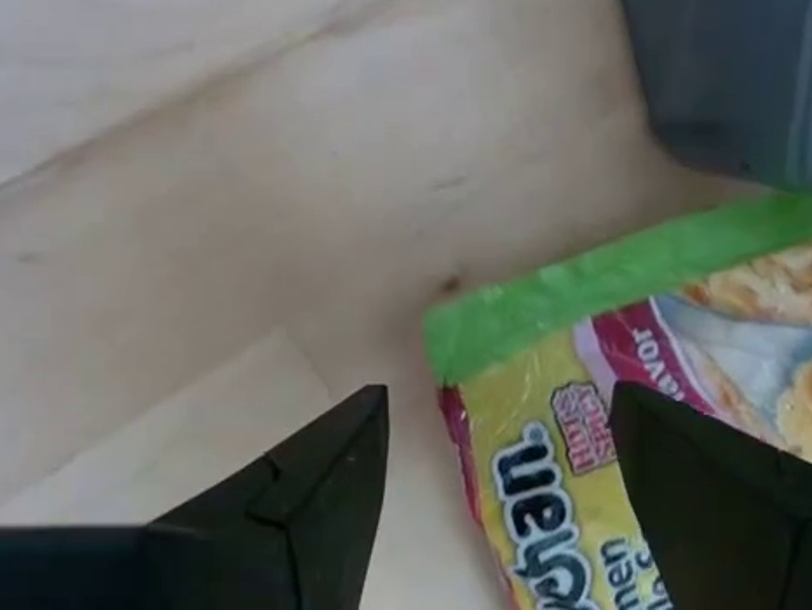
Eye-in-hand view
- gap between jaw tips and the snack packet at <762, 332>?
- About 2.6 in straight-line.
